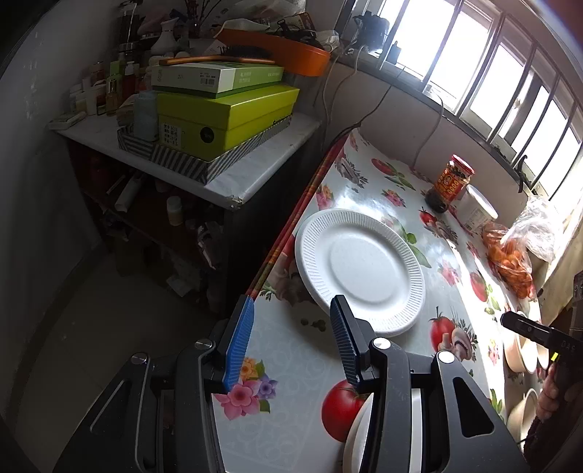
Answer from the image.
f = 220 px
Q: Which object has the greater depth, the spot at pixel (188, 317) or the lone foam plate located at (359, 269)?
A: The spot at pixel (188, 317).
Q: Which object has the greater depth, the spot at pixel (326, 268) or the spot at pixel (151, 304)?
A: The spot at pixel (151, 304).
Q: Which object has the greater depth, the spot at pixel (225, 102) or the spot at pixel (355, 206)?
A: The spot at pixel (355, 206).
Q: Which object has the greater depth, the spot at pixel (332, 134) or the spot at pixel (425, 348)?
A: The spot at pixel (332, 134).
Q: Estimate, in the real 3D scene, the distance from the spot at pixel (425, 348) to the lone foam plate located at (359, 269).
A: 0.130 m.
